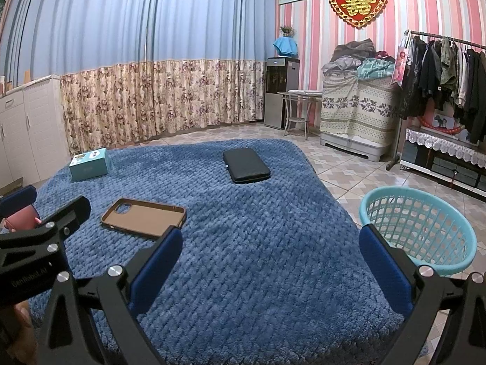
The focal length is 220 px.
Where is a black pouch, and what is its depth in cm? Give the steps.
Position in the image: (246, 165)
Endpoints: (227, 168), (263, 162)
Size in the image = sqrt((263 - 227)^2 + (168 - 162)^2) = 36 px
Actual size ≈ 8.5 cm
Depth = focal length * actual size / size in the image = 220 * 8.5 / 36 = 51.9 cm
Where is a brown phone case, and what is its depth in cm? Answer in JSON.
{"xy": [143, 218], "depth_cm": 30.1}
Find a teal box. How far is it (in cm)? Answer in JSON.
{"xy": [90, 164], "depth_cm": 39.7}
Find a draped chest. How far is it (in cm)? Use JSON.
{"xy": [356, 111], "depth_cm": 200.1}
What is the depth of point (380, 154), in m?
1.997
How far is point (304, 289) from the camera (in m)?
0.212
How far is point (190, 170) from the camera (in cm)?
48.0
